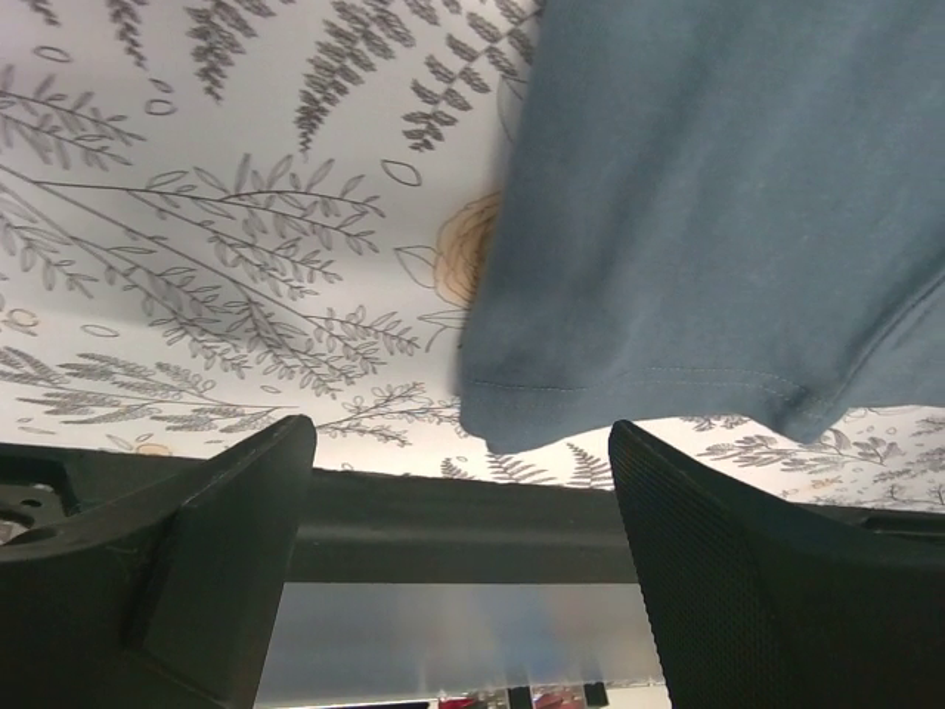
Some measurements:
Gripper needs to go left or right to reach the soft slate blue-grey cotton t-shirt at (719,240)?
right
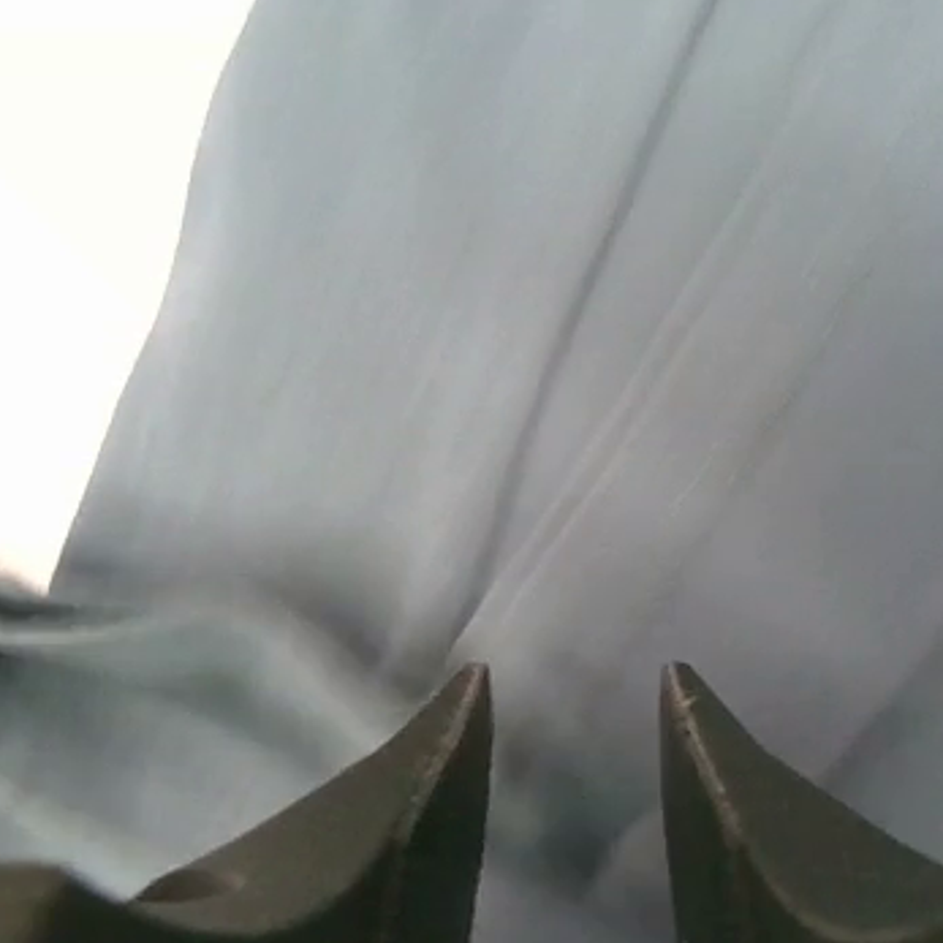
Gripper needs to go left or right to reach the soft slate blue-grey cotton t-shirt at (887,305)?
right
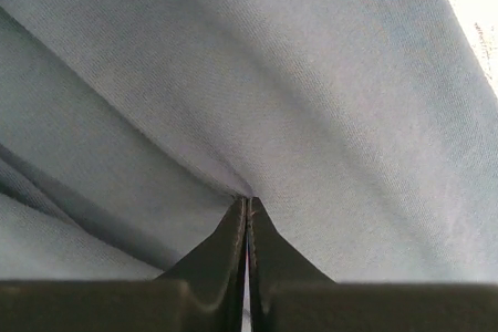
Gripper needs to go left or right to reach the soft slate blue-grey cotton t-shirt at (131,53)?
left
